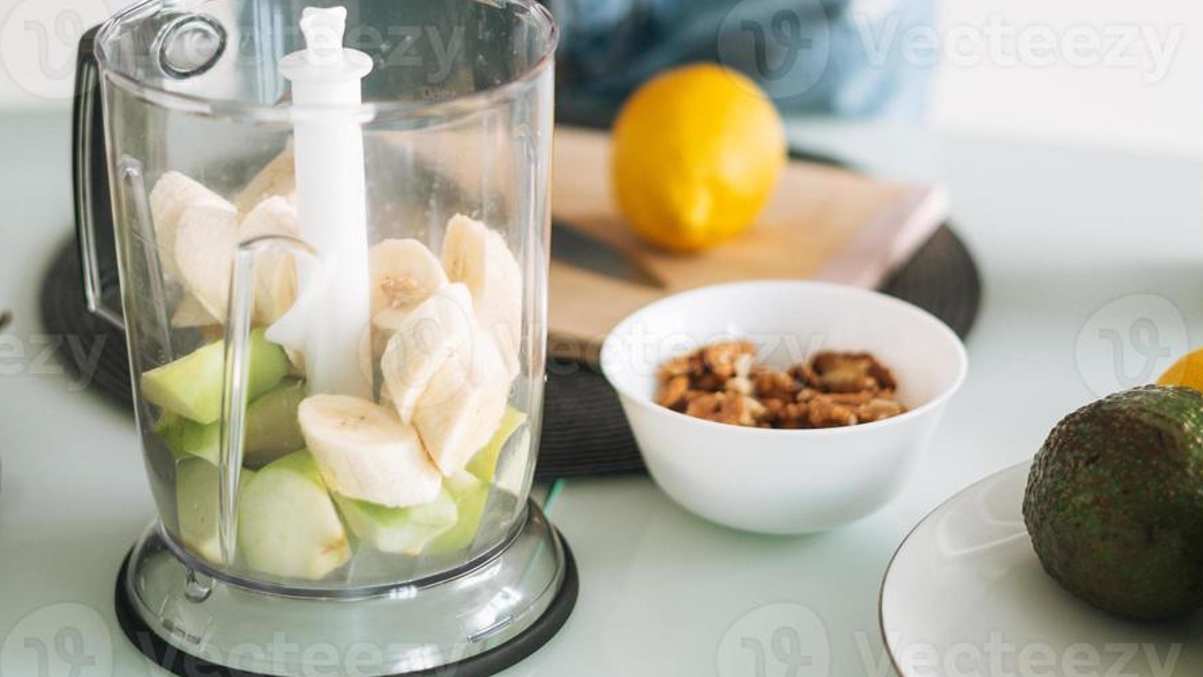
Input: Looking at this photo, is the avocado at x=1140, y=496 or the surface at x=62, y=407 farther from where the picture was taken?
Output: The surface at x=62, y=407.
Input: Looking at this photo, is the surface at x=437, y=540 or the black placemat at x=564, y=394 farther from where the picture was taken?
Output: The black placemat at x=564, y=394.
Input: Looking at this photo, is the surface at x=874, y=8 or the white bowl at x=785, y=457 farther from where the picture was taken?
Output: The surface at x=874, y=8.
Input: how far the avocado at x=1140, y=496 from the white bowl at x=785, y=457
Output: Around 13.6cm.
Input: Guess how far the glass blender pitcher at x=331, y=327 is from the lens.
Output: Around 91.5cm.
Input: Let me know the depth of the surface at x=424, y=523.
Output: Around 92.2cm.
